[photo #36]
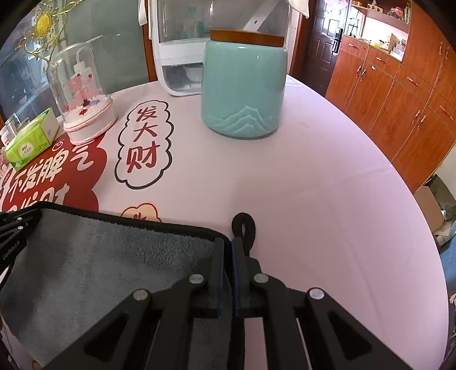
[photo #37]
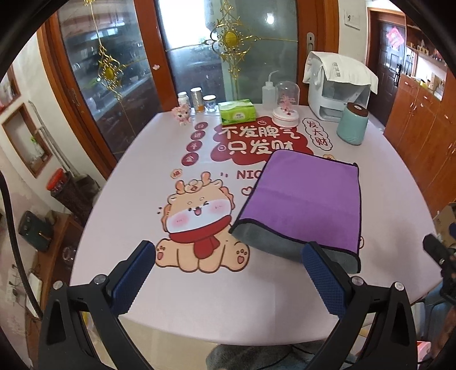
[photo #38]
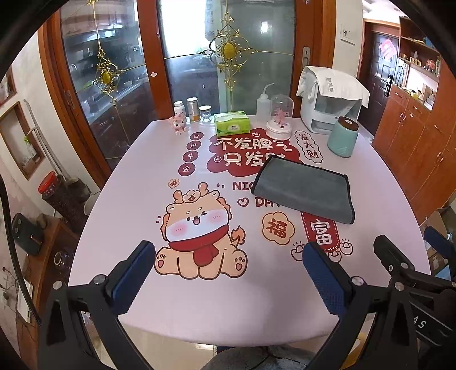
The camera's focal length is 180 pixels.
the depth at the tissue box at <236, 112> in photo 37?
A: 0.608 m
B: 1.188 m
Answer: A
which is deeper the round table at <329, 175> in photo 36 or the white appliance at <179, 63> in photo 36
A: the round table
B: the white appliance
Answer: B
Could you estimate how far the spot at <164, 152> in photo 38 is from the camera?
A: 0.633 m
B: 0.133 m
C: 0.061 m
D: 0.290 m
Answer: A
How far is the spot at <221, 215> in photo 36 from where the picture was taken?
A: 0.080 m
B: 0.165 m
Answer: B
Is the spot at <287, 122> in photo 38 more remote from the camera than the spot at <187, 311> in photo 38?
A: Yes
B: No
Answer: A
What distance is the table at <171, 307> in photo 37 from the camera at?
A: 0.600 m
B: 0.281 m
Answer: B
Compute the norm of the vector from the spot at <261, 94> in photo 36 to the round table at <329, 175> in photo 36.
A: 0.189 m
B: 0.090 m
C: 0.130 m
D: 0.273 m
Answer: C
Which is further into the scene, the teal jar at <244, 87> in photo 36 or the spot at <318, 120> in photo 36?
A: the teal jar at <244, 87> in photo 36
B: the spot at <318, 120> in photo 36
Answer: B
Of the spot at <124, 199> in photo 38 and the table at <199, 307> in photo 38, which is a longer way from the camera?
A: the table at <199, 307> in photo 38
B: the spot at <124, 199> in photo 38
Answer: B
